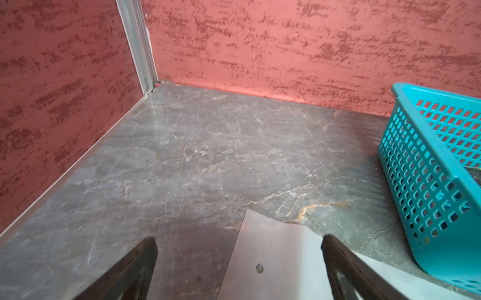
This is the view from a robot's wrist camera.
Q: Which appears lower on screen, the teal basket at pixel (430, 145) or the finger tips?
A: the finger tips
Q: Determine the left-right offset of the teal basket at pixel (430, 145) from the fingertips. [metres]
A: right: 0.185 m
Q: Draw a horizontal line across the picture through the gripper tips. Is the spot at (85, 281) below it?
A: yes
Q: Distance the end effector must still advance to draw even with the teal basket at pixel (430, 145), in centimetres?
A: 8.4 cm
